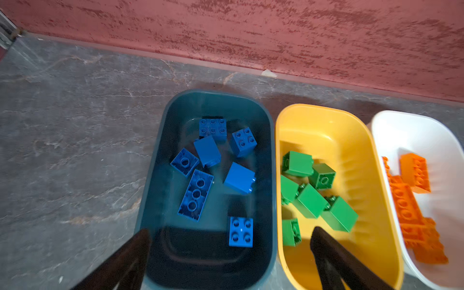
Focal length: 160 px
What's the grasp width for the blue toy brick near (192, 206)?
1.3 inches
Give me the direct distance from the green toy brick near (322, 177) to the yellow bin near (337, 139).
3.5 inches
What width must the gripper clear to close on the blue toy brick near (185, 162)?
1.3 inches
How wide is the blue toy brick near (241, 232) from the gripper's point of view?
1.2 inches
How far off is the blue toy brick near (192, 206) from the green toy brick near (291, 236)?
5.8 inches
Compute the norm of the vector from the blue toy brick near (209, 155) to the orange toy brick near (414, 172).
15.0 inches
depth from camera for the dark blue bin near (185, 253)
9.2 inches
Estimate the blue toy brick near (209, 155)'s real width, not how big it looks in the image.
1.2 inches
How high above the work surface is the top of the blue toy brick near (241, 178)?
1.4 inches
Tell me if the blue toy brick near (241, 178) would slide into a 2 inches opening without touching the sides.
yep
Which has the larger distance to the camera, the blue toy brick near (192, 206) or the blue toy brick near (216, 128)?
the blue toy brick near (216, 128)
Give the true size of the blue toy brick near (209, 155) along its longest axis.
1.7 inches
